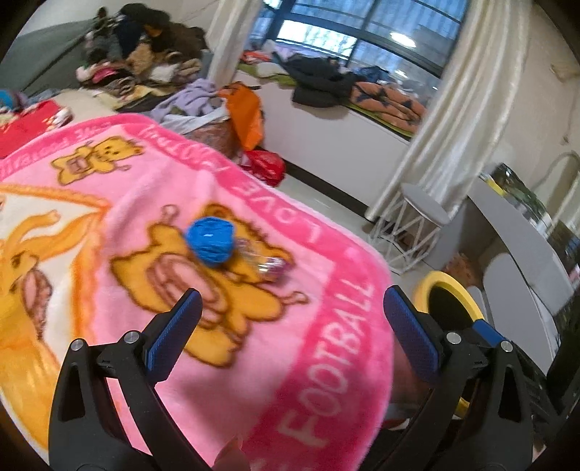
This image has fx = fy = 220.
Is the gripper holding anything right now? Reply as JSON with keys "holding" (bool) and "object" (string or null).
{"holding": false, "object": null}
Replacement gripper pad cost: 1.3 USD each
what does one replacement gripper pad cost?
1.3 USD
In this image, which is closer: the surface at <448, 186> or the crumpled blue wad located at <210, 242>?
The crumpled blue wad located at <210, 242>
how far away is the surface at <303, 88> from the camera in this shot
127.3 centimetres
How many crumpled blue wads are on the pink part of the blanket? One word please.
One
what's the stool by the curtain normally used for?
It's normally used for sitting on.
